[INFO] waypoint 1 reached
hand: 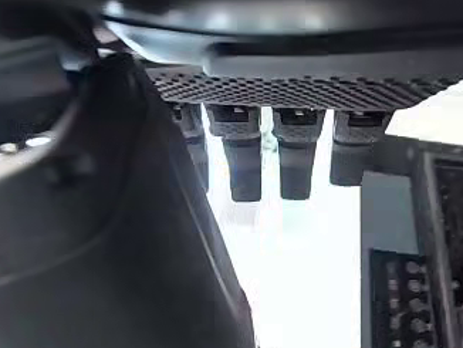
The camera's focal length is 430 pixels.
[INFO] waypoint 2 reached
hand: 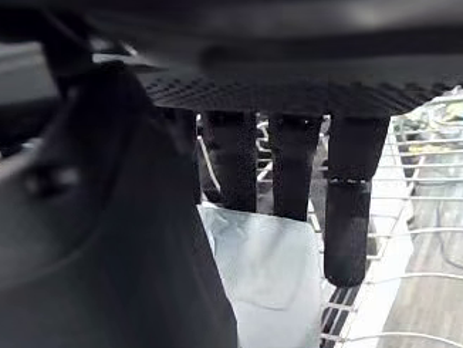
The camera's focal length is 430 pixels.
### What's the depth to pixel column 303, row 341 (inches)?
Approximately 5.0 inches.

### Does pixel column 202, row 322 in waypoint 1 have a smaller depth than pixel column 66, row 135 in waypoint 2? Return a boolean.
False

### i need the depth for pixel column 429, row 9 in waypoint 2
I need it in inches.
Approximately 2.0 inches.

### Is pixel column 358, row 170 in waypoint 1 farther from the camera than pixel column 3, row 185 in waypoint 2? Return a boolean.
True

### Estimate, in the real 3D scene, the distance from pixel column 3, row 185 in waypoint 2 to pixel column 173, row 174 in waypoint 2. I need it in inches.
Approximately 1.0 inches.

